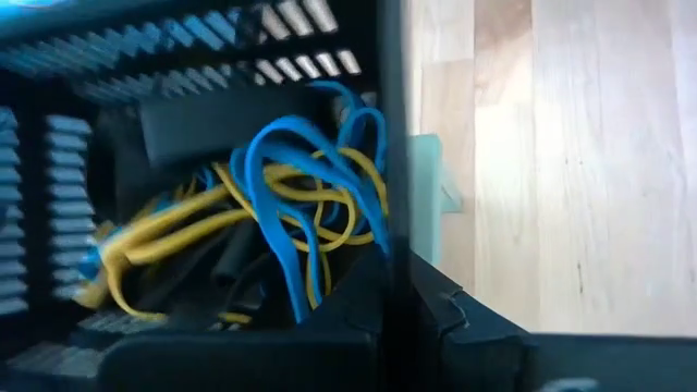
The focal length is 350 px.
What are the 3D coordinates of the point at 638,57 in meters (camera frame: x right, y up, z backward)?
(0.220, 0.109, -0.268)

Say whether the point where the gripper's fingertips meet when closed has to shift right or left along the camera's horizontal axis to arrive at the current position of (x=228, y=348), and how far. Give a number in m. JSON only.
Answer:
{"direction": "left", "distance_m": 0.022}

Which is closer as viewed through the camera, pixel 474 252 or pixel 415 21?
pixel 474 252

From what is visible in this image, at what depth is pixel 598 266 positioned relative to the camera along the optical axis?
0.835 ft

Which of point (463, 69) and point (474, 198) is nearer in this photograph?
point (474, 198)

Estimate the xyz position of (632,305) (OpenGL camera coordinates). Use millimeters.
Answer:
(196, -74, -243)

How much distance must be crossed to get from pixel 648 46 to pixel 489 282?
0.715ft

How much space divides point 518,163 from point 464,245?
0.080 metres

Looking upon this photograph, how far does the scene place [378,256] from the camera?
0.095 metres

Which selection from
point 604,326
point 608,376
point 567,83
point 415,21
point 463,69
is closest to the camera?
point 608,376

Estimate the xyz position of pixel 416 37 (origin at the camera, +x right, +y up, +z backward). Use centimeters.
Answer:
(6.3, 15.6, -33.9)

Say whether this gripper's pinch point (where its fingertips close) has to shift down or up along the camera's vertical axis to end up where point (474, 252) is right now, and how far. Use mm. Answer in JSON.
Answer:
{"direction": "down", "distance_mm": 24}

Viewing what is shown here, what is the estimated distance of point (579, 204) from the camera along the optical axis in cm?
26.5

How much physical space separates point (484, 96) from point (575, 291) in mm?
172

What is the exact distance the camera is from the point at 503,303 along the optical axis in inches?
10.73

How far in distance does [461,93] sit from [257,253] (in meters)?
0.233

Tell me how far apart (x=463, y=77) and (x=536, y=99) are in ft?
0.210

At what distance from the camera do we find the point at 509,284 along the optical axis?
0.898 ft

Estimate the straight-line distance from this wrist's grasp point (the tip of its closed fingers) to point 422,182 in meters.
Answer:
0.058

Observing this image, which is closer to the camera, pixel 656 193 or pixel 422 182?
pixel 422 182

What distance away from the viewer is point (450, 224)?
0.298 meters

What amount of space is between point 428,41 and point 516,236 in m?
0.196

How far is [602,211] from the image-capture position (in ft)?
0.850

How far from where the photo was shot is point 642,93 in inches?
10.35

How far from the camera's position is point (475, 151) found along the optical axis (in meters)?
0.300

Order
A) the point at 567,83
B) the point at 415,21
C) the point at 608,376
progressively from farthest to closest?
the point at 415,21 → the point at 567,83 → the point at 608,376

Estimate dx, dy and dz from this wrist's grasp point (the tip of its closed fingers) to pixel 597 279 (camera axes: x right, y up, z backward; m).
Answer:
(0.168, -0.039, -0.144)
